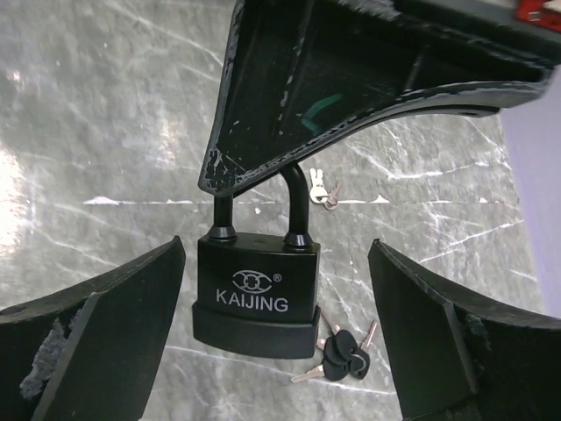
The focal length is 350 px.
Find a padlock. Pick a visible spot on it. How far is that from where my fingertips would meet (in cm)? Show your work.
Where the fingertips would meet: pixel (274, 251), depth ≈ 14.9 cm
Padlock: pixel (256, 309), depth ≈ 14.2 cm
Ahead = object depth - fingertip depth = 14.2 - 14.9 = -0.7 cm
Right of the fingertips ≈ -0.7 cm
Down from the fingertips ≈ 2.3 cm
Distance = √(ahead² + right² + down²) = √((-0.7)² + (-0.7)² + 2.3²) = 2.5 cm
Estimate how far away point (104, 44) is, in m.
0.315
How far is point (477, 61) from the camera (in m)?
0.102
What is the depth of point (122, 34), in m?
0.324
